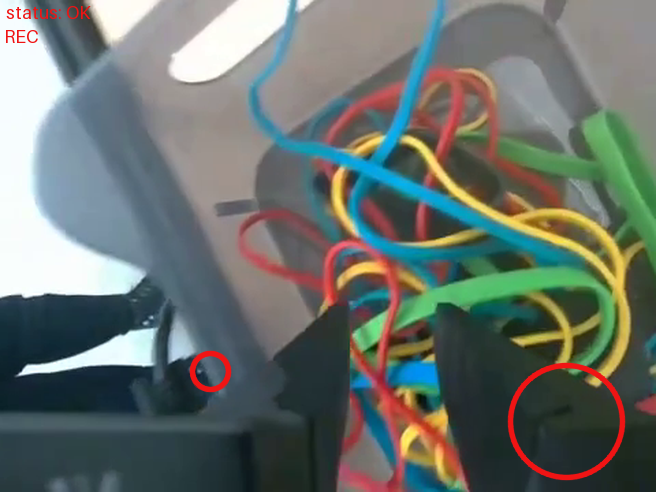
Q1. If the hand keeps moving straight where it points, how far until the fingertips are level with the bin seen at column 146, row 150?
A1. 9.6 cm.

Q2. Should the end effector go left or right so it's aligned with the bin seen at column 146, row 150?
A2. Left.

